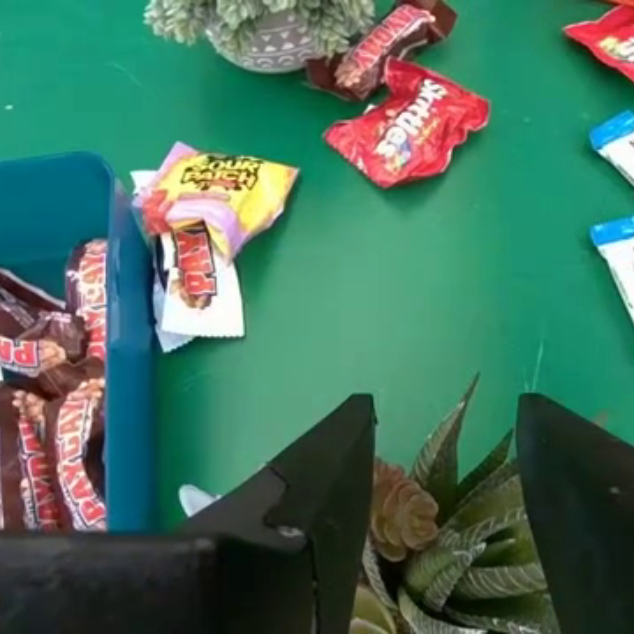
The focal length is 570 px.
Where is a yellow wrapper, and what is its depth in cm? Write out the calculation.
Position in the image: (221, 191)
Edge pixels: (156, 179), (276, 218)
Size in pixels = √((276 - 156)² + (218 - 179)²) = 126 px
Actual size ≈ 6.3 cm
Depth = focal length · actual size / size in pixels = 570 · 6.3 / 126 = 28.5 cm
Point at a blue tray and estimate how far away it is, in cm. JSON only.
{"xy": [13, 212], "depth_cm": 26.8}
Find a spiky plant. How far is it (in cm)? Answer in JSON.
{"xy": [451, 564], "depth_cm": 14.8}
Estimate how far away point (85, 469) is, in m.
0.235
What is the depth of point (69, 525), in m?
0.236
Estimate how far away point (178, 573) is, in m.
0.036
